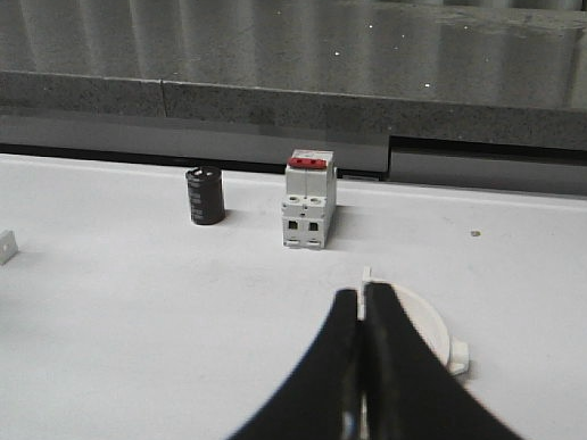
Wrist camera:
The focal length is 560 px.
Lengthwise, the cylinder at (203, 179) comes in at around 5.3 centimeters.
